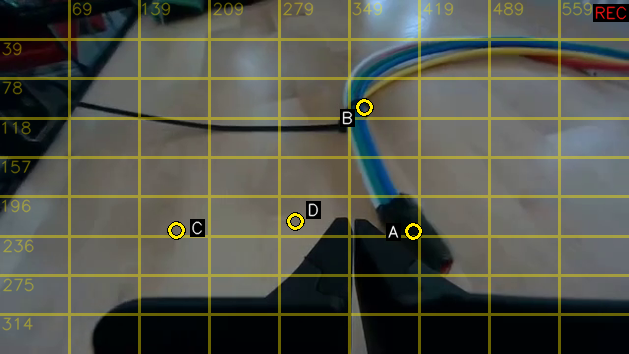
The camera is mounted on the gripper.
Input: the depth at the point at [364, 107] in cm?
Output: 23.9
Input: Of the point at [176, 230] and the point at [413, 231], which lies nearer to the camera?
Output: point at [413, 231]
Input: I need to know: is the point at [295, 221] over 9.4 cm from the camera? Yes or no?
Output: Yes
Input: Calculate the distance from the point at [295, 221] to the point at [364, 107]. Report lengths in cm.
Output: 10.9
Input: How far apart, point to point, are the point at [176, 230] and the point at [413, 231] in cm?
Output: 13.1
